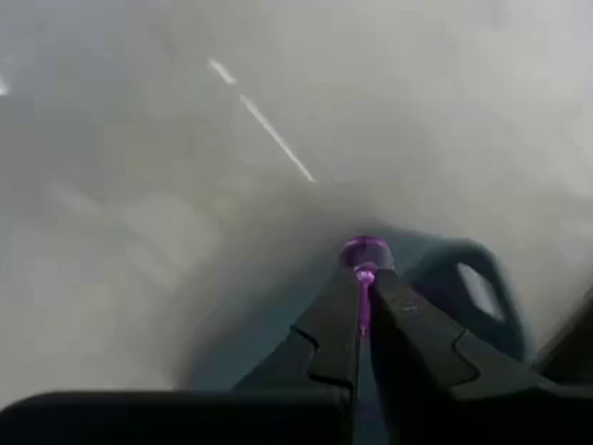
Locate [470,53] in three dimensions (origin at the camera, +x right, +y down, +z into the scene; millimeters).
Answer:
(90, -87, 232)

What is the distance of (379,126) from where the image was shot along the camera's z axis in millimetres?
223

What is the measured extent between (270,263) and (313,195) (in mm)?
38

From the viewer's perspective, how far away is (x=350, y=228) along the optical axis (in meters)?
0.232

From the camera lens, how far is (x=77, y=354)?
199 mm

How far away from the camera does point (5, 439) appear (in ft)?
0.119

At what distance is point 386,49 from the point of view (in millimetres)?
215

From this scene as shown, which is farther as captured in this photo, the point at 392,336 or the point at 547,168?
the point at 547,168

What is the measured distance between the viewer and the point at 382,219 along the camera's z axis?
0.238 meters

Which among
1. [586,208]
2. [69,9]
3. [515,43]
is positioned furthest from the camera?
[586,208]

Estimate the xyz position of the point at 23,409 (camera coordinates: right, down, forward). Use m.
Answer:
(-0.020, 0.014, 0.036)

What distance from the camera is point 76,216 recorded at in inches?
7.28

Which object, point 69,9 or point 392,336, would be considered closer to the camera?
point 392,336

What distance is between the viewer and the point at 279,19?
0.635 feet

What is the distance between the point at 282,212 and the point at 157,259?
0.189 ft

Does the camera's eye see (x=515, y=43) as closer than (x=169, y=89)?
No

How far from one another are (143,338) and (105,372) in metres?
0.021

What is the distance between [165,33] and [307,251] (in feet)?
0.367

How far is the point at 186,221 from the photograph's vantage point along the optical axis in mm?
201

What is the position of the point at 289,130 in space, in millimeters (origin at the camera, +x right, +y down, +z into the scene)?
(-3, -40, 207)

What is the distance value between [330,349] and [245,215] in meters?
0.146

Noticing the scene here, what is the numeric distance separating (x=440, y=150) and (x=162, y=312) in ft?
0.518

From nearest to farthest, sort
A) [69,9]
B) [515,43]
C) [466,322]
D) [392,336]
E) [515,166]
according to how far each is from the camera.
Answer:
[392,336] < [69,9] < [466,322] < [515,43] < [515,166]
